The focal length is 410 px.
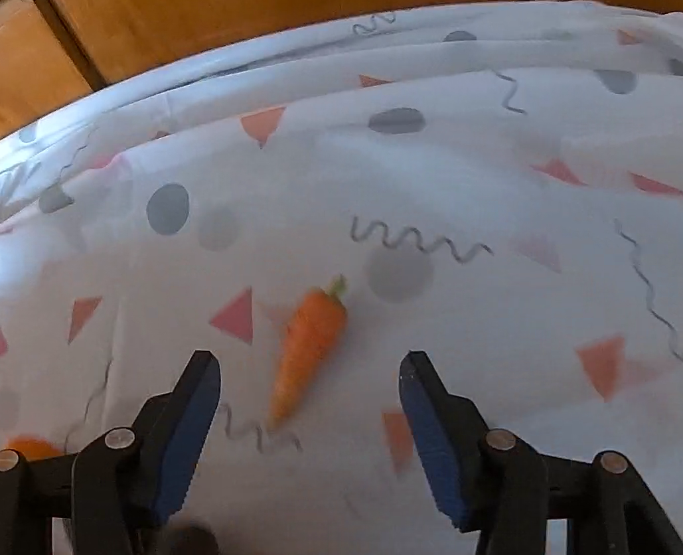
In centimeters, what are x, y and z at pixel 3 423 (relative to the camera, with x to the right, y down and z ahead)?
(-20.0, 9.4, 17.2)

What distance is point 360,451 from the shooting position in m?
0.146

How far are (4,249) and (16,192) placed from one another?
0.104m

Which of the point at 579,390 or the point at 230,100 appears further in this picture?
the point at 230,100

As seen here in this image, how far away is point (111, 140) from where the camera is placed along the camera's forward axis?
266 mm

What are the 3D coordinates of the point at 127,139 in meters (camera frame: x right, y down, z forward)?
(-0.159, -0.101, 0.261)

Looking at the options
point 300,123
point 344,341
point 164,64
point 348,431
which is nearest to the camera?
point 348,431

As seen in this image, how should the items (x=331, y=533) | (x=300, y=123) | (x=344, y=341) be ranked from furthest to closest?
(x=300, y=123), (x=344, y=341), (x=331, y=533)

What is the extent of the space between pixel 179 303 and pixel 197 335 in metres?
0.023

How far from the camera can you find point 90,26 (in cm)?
24.6

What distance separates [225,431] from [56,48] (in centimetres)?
35.0

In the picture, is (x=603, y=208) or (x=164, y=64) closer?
(x=603, y=208)

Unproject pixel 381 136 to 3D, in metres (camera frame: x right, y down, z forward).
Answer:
(0.021, -0.072, 0.202)

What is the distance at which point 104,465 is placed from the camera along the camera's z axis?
63 mm

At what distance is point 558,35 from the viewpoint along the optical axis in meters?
0.235

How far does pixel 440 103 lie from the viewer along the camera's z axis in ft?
0.646

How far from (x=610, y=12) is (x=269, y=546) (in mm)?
403

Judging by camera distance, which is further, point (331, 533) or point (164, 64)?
point (164, 64)

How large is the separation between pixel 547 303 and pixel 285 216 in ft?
0.445

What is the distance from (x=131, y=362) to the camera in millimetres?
184

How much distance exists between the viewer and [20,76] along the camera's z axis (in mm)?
268

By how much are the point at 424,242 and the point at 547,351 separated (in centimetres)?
7.6

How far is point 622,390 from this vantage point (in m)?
0.134
